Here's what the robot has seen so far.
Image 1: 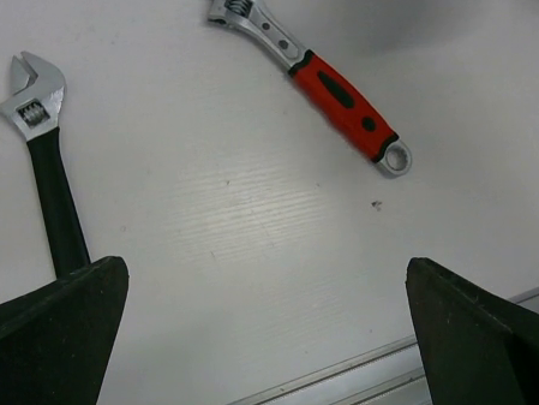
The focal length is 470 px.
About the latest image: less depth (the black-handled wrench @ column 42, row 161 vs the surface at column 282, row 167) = black-handled wrench @ column 42, row 161
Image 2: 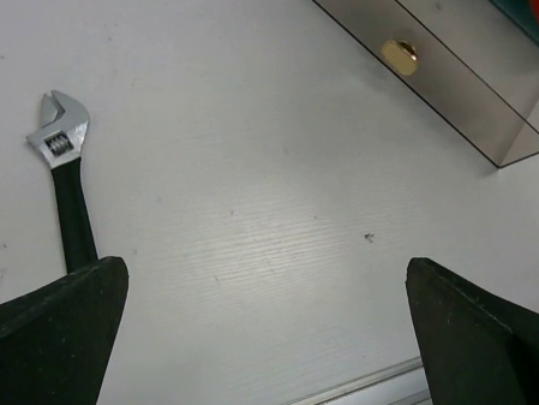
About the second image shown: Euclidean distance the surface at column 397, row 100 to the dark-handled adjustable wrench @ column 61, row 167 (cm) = 32.0
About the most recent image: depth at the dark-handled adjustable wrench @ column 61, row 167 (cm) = 36.2
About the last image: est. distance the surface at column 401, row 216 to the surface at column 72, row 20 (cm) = 33.9
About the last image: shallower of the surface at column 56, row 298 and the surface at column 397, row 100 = surface at column 56, row 298
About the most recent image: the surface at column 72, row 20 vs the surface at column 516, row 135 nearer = surface at column 72, row 20
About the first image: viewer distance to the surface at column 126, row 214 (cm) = 34.5
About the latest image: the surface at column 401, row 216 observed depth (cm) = 44.2
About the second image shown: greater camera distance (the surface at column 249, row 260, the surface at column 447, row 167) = surface at column 447, row 167
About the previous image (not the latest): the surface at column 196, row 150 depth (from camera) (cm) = 36.5
